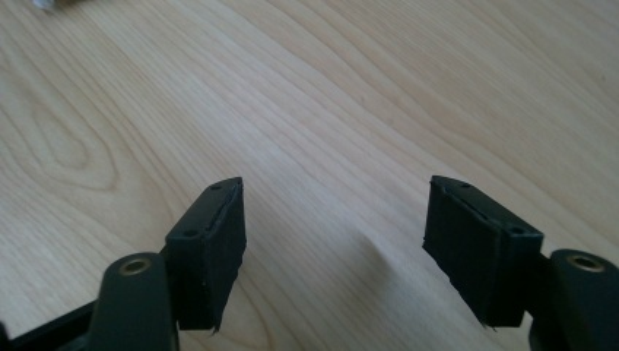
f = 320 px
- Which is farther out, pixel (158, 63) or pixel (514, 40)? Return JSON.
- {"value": "pixel (514, 40)"}
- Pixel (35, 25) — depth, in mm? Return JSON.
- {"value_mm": 135}
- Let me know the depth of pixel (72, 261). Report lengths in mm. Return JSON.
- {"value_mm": 101}
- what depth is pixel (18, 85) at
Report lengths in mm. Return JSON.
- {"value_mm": 122}
